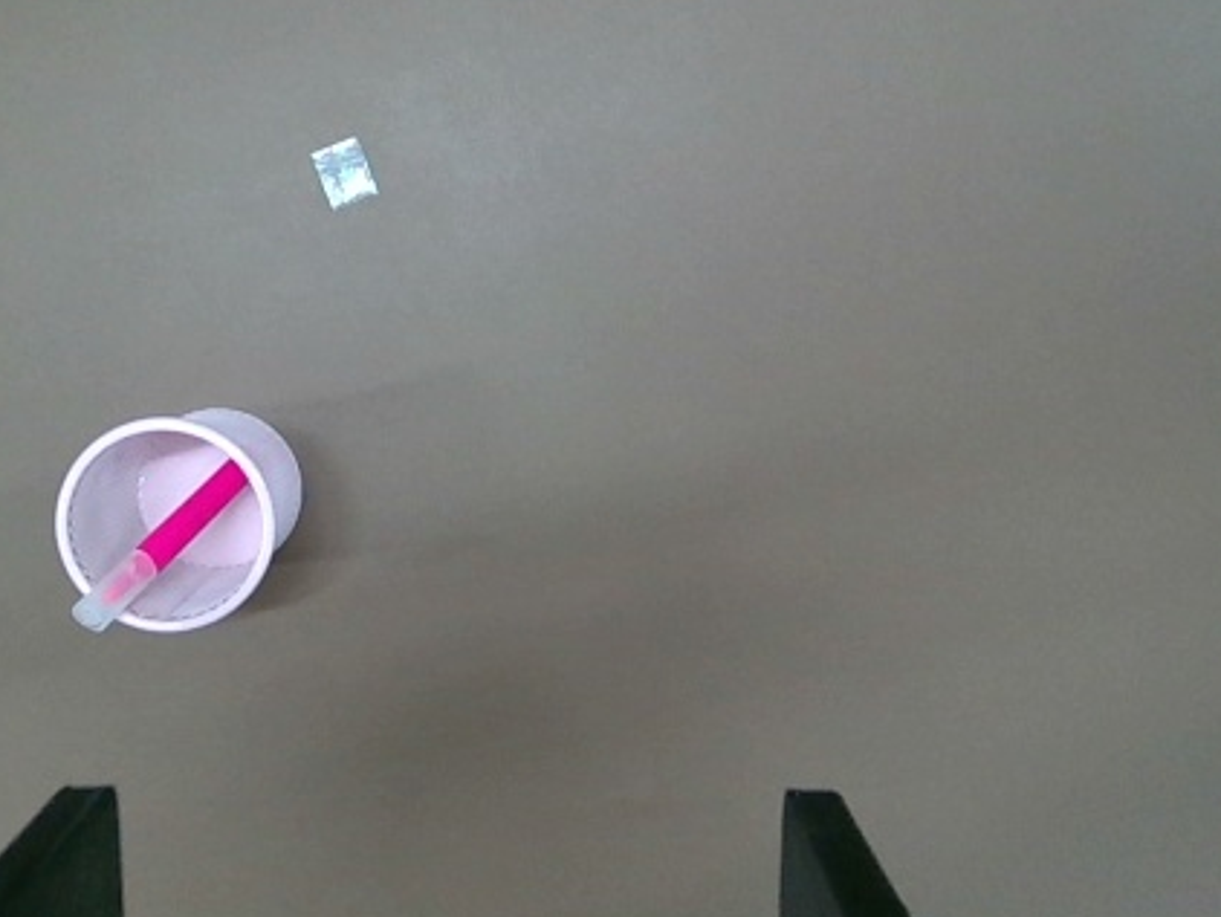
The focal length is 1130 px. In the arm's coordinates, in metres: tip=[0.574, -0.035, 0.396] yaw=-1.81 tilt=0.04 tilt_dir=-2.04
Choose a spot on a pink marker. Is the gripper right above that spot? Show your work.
Pink marker: pixel (212, 496)
Where the gripper would land: (479, 440)
Error right in the picture ≈ -0.120 m
Error up in the picture ≈ -0.016 m
Picture right, in the arm's axes = (cos(yaw), sin(yaw)) = (cos(-1.81), sin(-1.81)) = (-0.237, -0.972)
Picture up, in the arm's axes = (-sin(yaw), cos(yaw)) = (0.972, -0.237)
Move = error right × picture right + error up × picture up = -0.120 × (-0.237, -0.972) + (-0.016) × (0.972, -0.237) = (0.013, 0.120) m
Goal = tip + move = (0.574, -0.035) + (0.013, 0.120) = (0.587, 0.085) m
Distance to move = √(0.013² + 0.120²) = 0.121 m
Lined up (within 0.02 m)? 0.121 ≥ 0.02, so no
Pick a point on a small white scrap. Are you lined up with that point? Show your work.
Small white scrap: pixel (339, 163)
Where the gripper would land: (479, 440)
Error right in the picture ≈ -0.064 m
Error up in the picture ≈ 0.137 m
Picture right, in the arm's axes = (cos(yaw), sin(yaw)) = (cos(-1.81), sin(-1.81)) = (-0.237, -0.972)
Picture up, in the arm's axes = (-sin(yaw), cos(yaw)) = (0.972, -0.237)
Move = error right × picture right + error up × picture up = -0.064 × (-0.237, -0.972) + 0.137 × (0.972, -0.237) = (0.148, 0.030) m
Goal = tip + move = (0.574, -0.035) + (0.148, 0.030) = (0.722, -0.005) m
Distance to move = √(0.148² + 0.030²) = 0.151 m
Lined up (within 0.02 m)? 0.151 ≥ 0.02, so no
